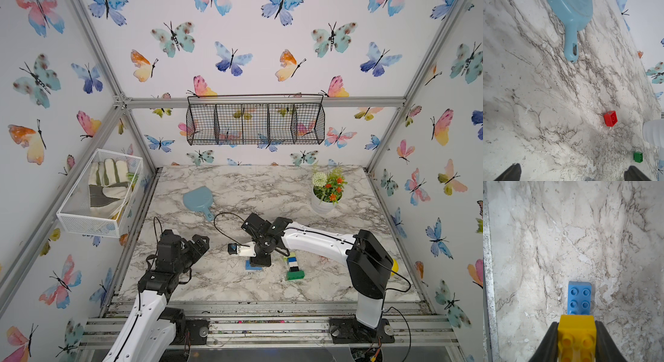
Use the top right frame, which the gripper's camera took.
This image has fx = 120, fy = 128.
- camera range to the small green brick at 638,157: 43.3 cm
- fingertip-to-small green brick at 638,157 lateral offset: Right: 24.9 cm
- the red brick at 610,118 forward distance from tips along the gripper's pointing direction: 19.6 cm
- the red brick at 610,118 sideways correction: Right: 10.3 cm
